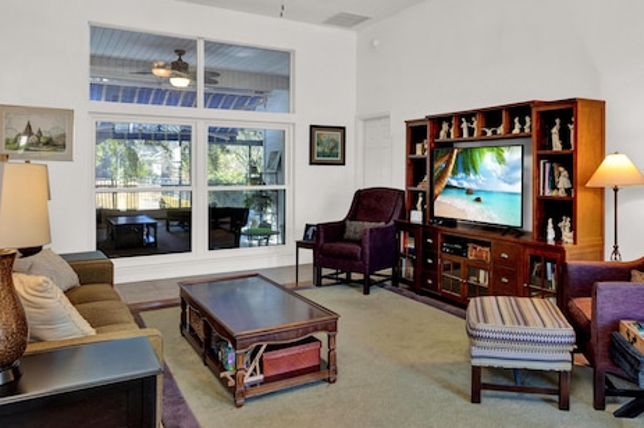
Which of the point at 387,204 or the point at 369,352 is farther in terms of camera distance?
the point at 387,204

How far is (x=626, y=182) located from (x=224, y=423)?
3.04 metres

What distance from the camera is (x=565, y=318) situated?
2904mm

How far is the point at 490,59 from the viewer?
16.5 ft

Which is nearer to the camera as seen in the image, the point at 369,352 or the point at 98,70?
the point at 369,352

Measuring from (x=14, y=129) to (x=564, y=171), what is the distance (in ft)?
17.0

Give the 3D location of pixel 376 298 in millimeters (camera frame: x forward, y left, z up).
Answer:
(4988, -536, -831)

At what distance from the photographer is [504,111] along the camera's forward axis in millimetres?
4456

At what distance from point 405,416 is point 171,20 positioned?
200 inches

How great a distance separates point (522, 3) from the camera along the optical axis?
470cm

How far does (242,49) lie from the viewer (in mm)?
6395

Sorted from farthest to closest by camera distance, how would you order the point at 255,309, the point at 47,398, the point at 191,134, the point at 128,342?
the point at 191,134
the point at 255,309
the point at 128,342
the point at 47,398

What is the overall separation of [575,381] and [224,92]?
4.94 meters

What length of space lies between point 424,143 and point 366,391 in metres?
3.32

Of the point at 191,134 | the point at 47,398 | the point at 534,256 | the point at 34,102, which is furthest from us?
the point at 191,134

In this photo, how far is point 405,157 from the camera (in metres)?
5.94

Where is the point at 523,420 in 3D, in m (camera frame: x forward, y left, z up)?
(2.60, -1.03, -1.06)

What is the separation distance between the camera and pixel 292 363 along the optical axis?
2956 mm

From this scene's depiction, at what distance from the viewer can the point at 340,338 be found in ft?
12.4

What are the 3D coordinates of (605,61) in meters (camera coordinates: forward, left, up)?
(4.00, -2.26, 1.21)

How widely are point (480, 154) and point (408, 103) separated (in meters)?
1.65

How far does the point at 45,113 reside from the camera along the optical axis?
5.17 m

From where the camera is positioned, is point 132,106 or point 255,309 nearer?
point 255,309
